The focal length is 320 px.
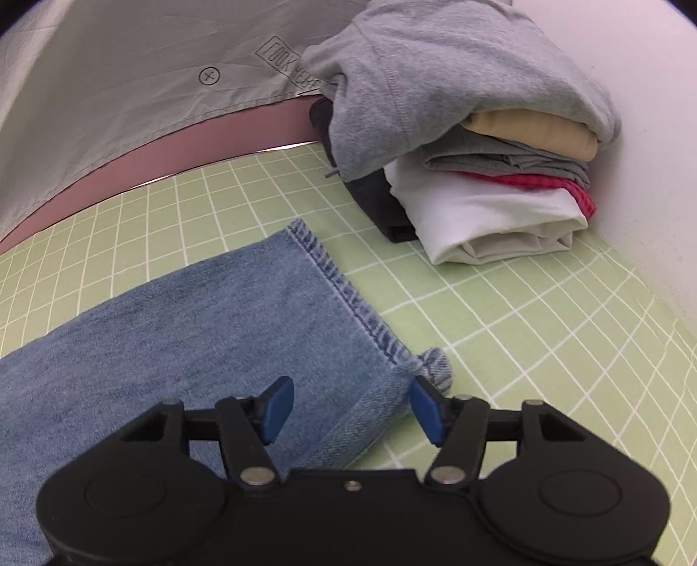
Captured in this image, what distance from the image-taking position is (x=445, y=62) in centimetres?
16.9

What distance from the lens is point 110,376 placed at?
180 millimetres

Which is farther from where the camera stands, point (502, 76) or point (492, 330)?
point (492, 330)

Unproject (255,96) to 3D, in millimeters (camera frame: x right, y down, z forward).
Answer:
(-135, -283, 363)

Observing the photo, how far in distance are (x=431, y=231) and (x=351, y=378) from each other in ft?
0.469

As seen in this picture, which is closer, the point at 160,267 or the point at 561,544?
the point at 561,544

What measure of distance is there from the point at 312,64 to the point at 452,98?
14.8 cm

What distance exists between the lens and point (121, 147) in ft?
0.991

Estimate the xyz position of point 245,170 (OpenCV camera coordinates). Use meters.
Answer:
(-0.138, -0.169, 0.371)

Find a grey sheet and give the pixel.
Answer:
(109, 87)

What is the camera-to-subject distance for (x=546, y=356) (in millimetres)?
225

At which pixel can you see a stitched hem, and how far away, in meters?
(336,279), 0.247 meters

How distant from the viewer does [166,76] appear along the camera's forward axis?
0.281m

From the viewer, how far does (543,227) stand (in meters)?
0.286

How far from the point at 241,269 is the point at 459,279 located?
0.183 meters

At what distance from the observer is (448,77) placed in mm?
168

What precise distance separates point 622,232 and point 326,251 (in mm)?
392

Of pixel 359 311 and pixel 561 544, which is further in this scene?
pixel 359 311

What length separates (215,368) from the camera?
7.67 inches
